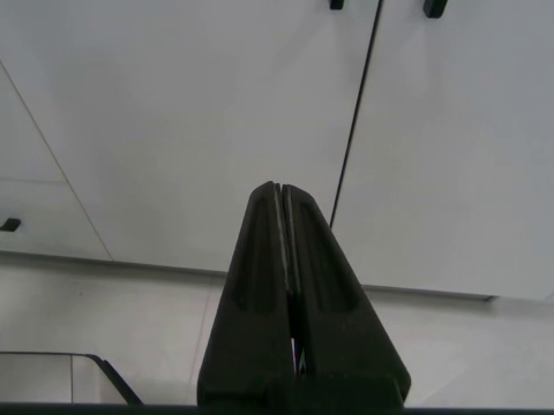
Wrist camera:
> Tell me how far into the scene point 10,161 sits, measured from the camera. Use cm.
50.3
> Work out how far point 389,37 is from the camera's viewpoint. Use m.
0.356
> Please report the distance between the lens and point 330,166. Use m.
0.488
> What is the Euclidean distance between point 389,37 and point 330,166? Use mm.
173
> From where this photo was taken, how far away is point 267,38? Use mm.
364
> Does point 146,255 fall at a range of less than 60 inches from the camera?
Yes
